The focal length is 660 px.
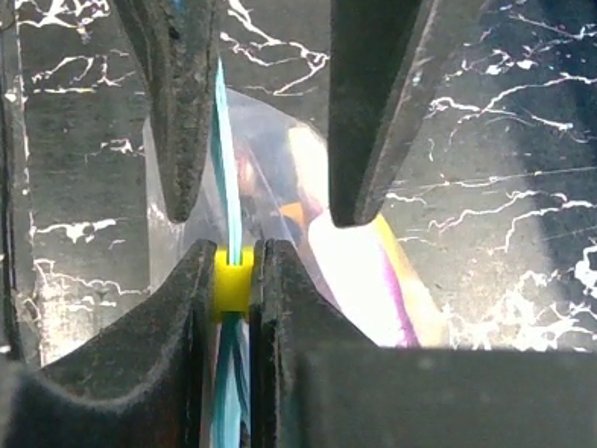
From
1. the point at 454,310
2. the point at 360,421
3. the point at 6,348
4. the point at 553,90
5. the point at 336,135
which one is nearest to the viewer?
the point at 360,421

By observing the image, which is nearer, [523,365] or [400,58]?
[523,365]

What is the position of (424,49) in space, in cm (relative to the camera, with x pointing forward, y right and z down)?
(11.9, 2.3, -3.2)

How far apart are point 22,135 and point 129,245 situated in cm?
8.6

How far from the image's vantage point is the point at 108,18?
373 mm

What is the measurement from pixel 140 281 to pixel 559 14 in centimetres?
30.9

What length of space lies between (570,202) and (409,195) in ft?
0.332

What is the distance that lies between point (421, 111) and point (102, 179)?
26.7 centimetres

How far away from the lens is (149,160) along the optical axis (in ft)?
1.202

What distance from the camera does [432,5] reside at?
0.114 metres

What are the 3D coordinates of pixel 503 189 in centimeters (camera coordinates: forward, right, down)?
(39.8, 12.2, -2.2)

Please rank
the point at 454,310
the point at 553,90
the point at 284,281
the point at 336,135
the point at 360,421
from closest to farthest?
the point at 360,421, the point at 284,281, the point at 336,135, the point at 454,310, the point at 553,90

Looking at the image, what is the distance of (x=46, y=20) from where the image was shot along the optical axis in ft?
1.202

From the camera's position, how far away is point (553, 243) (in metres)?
0.399

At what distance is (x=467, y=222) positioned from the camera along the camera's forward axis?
392mm

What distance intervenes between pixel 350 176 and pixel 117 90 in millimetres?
262

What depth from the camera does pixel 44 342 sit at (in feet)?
1.138

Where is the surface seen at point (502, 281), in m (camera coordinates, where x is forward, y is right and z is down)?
(0.391, 0.118, 0.033)

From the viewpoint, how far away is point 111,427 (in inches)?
1.84

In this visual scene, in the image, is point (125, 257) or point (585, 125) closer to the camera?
point (125, 257)

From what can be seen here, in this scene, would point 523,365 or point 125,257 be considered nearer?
point 523,365

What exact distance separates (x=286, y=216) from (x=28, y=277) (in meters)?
0.143

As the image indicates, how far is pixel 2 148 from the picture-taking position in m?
0.356
